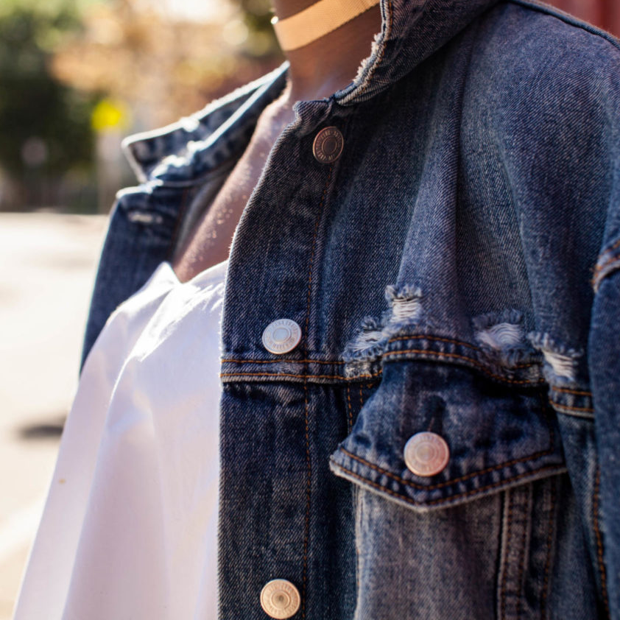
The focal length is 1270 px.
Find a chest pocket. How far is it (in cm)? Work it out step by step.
Location: (449, 437)
Edge pixels: (339, 445), (555, 431)
Size in pixels = √((555 − 339)² + (445 − 431)²) = 216 px
Actual size ≈ 10.5 cm
Depth = focal length × actual size ÷ size in pixels = 1270 × 10.5 ÷ 216 = 61.7 cm
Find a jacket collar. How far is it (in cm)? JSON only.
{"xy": [380, 70], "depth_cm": 69.4}
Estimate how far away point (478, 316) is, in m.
0.632
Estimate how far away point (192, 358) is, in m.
0.712
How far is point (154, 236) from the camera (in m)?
0.926
